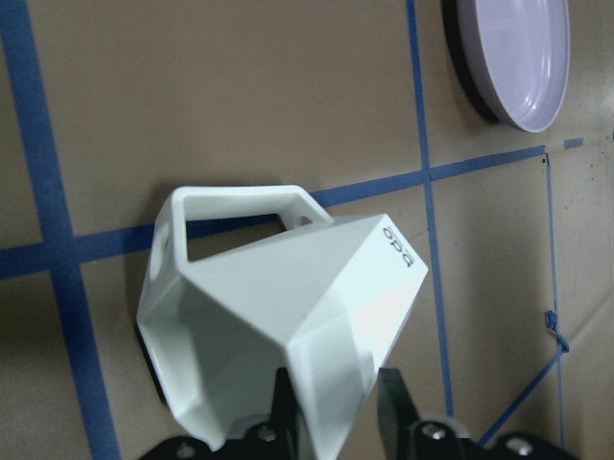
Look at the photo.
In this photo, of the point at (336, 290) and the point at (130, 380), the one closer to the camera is the point at (336, 290).
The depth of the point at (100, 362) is 6.6 in.
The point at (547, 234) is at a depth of 19.0 in.
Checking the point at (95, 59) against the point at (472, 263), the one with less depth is the point at (95, 59).
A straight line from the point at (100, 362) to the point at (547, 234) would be 18.3 in long.
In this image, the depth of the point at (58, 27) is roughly 6.1 in.
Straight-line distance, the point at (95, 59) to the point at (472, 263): 12.1 in.
